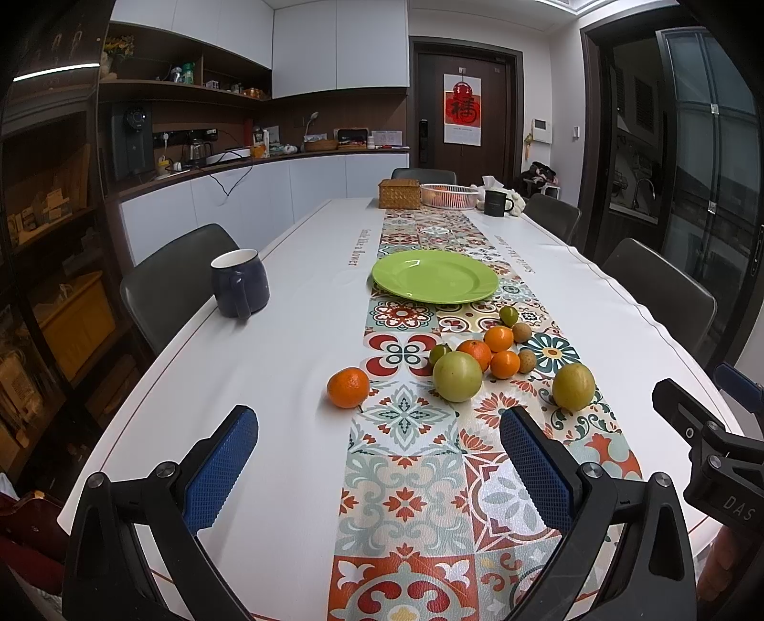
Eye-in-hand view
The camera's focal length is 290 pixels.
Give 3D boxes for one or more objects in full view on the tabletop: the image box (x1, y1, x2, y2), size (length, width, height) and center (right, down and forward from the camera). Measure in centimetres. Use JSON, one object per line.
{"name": "small green fruit", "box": [433, 351, 483, 403], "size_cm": [4.7, 3.1, 4.7], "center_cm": [7.2, 7.0, 26.9]}
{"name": "orange tangerine", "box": [327, 367, 370, 408], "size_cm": [3.9, 2.6, 3.6], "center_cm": [-3.0, 7.8, 26.6]}

